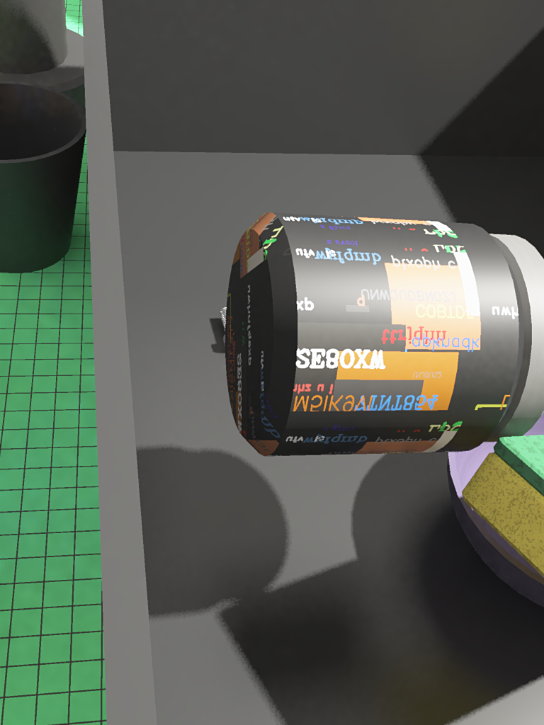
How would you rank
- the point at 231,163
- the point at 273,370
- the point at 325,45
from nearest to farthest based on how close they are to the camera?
1. the point at 273,370
2. the point at 325,45
3. the point at 231,163

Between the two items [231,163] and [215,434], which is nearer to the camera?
[215,434]

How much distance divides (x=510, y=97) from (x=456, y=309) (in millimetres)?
422

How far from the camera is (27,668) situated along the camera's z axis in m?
0.328

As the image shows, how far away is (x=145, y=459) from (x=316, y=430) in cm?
16.2

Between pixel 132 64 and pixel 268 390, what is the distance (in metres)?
0.374

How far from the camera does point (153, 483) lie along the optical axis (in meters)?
0.395

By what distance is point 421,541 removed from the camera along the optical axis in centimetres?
39.0

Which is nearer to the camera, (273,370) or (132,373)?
(273,370)

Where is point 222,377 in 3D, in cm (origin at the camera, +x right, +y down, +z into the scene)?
(-2.7, 0.8, 45.0)

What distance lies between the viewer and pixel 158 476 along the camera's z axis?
398 mm

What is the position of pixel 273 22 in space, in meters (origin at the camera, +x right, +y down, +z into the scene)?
(0.001, -0.227, 0.550)

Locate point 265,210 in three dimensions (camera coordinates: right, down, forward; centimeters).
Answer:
(-0.5, -10.5, 56.7)

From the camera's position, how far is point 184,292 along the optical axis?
19.53 inches

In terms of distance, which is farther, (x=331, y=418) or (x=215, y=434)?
(x=215, y=434)

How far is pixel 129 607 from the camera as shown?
116 millimetres

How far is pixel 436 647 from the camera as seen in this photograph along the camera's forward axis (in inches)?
13.88

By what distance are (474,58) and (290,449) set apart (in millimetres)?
429

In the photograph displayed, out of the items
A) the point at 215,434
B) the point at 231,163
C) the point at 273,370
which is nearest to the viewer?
the point at 273,370

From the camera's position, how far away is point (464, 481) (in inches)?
15.52

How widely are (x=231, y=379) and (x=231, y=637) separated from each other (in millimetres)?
114

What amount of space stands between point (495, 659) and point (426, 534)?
6.4 centimetres

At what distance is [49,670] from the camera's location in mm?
329
